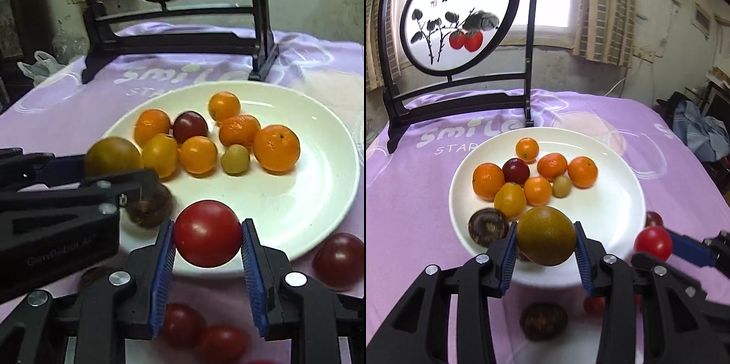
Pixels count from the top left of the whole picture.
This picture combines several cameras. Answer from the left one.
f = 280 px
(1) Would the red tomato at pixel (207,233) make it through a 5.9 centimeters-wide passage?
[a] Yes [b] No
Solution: a
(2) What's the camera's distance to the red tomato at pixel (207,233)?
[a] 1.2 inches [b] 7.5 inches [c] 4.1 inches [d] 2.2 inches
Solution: c
